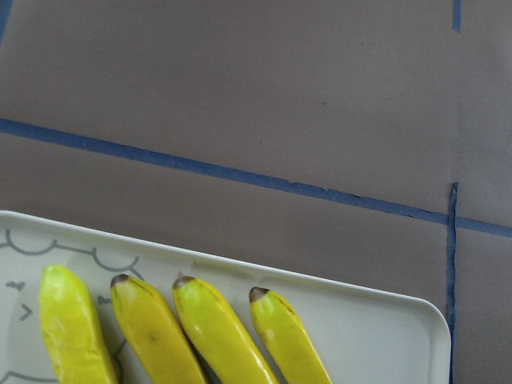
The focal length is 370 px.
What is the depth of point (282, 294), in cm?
29.2
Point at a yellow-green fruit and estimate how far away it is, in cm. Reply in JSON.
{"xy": [72, 334], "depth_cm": 22.0}
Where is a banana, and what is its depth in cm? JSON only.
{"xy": [280, 328], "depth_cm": 25.4}
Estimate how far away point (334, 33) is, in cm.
35.2
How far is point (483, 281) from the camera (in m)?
0.351
